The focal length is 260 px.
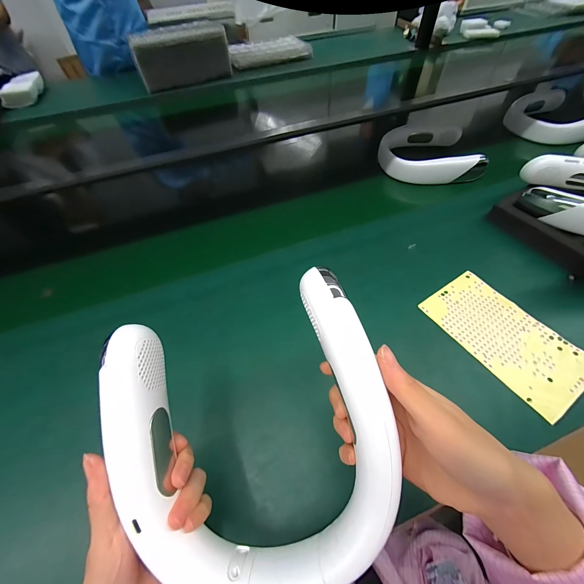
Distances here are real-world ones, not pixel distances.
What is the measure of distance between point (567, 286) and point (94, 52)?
174.6 cm

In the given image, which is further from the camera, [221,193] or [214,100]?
[221,193]

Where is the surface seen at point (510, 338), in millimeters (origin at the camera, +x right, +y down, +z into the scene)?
(290, 62, 351)

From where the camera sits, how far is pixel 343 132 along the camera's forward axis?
5.295 feet

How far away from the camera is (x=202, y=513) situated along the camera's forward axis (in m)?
0.190

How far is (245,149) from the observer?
1536mm

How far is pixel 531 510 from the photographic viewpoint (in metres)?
0.158

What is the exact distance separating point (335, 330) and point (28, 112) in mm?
1508

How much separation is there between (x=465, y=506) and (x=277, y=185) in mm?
1806

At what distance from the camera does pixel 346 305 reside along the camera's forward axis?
0.181 m

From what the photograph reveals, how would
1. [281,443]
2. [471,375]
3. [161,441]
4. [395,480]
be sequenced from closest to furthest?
[395,480], [161,441], [281,443], [471,375]

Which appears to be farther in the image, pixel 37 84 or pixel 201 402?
pixel 37 84

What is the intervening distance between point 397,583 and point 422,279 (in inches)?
14.86

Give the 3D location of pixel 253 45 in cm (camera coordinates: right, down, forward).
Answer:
(-17.2, -109.7, 117.7)

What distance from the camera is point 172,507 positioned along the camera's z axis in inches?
7.20

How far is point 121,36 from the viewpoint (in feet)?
3.500

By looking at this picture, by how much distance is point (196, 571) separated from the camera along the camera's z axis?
0.555ft

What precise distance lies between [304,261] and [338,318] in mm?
251

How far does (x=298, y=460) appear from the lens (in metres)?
0.281

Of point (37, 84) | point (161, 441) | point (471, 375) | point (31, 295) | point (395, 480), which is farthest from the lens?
point (37, 84)

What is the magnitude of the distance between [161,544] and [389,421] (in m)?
0.166

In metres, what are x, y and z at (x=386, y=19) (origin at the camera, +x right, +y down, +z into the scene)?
(0.470, -1.355, 1.317)

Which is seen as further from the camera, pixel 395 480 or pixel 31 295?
pixel 31 295
